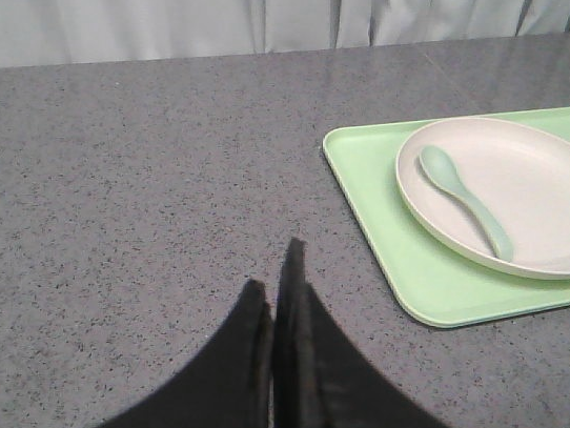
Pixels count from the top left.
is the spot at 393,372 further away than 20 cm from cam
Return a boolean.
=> True
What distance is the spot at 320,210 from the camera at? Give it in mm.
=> 496 mm
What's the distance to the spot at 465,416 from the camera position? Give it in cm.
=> 35.9 cm
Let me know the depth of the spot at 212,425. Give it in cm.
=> 6.3 cm
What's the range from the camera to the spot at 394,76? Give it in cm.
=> 70.1 cm
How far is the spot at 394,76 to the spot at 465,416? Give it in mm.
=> 473 mm
